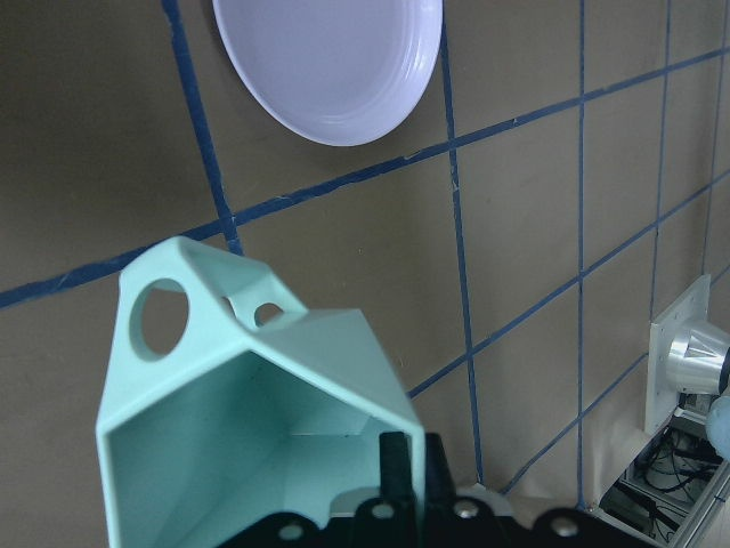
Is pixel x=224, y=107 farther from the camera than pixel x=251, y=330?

Yep.

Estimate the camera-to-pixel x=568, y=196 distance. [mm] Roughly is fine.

I'd say 675 millimetres.

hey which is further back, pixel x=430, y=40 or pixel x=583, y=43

Farther: pixel x=583, y=43

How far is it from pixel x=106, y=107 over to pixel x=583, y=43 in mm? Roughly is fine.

~544 millimetres

